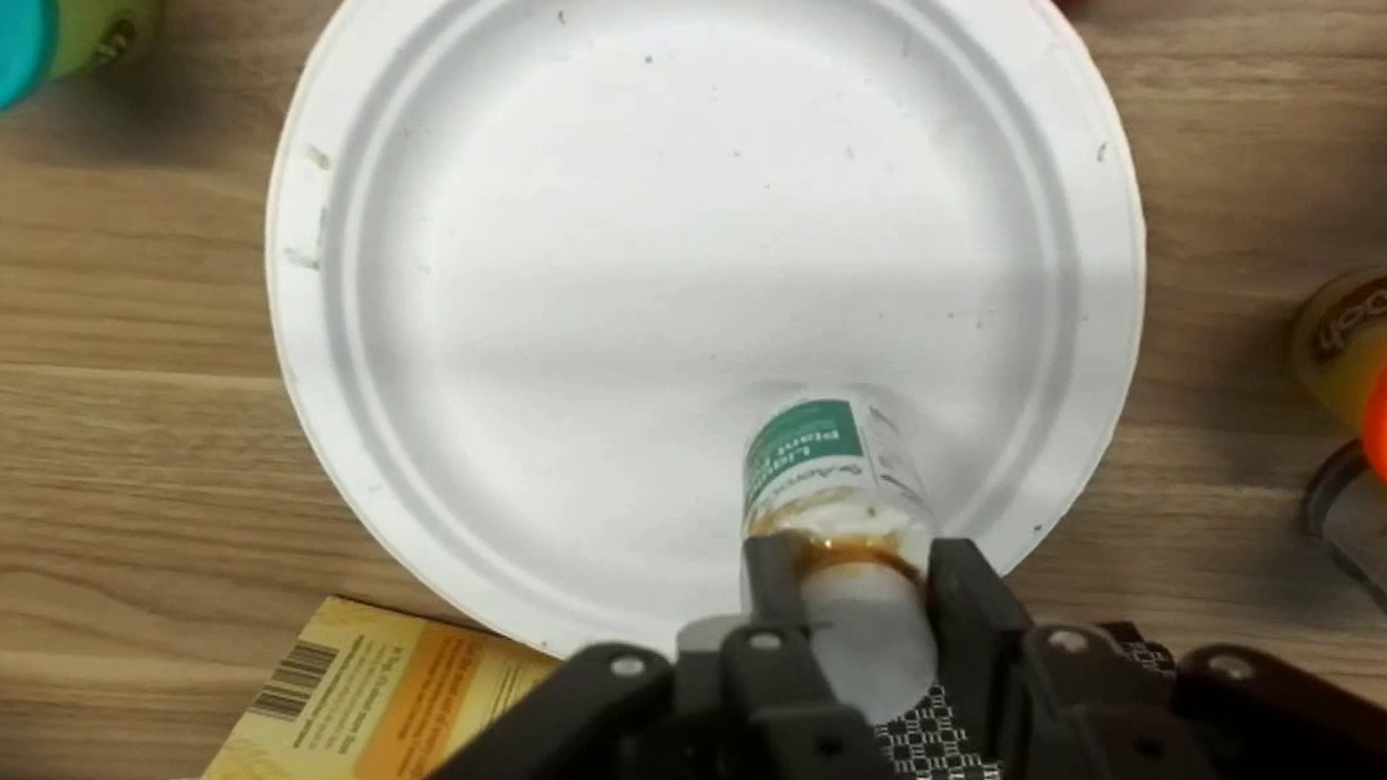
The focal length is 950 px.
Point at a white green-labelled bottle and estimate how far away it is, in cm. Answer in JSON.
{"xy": [839, 516], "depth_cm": 17.6}
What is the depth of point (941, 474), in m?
0.268
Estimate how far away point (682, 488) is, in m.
0.279
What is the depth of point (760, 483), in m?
0.207
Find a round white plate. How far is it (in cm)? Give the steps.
Pixel: (687, 208)
Edge pixels: (273, 327), (1141, 327)
Span in the image = 1141 - 273 = 868 px
Real span ≈ 21.7 cm
Distance = focal length × real span / span in the image = 950 × 21.7 / 868 = 23.8 cm
